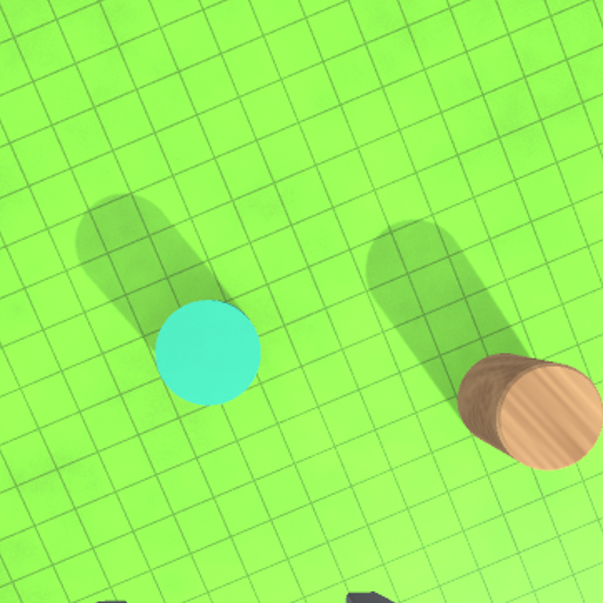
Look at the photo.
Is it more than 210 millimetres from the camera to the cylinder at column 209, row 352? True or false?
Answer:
True
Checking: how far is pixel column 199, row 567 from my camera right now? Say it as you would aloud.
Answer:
Three hundred twenty-three millimetres
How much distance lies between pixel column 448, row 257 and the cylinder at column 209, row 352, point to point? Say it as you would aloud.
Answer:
One hundred twenty-five millimetres
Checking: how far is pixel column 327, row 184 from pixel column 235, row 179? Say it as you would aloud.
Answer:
Forty-two millimetres
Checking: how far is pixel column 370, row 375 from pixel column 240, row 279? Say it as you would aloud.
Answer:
Seventy-six millimetres
